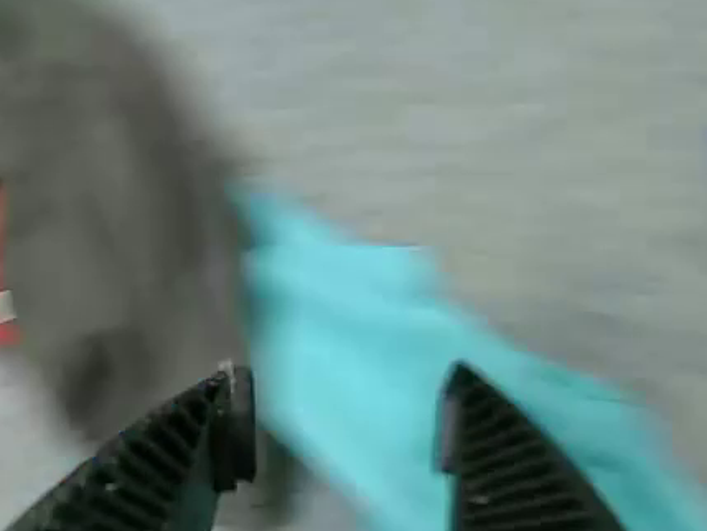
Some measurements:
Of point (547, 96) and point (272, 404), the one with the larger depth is point (547, 96).
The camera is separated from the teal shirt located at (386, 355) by 14 inches.
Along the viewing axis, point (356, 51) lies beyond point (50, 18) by 3 inches.
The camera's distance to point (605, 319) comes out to 15 inches.
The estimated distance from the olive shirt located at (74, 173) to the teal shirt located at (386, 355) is 7 inches.
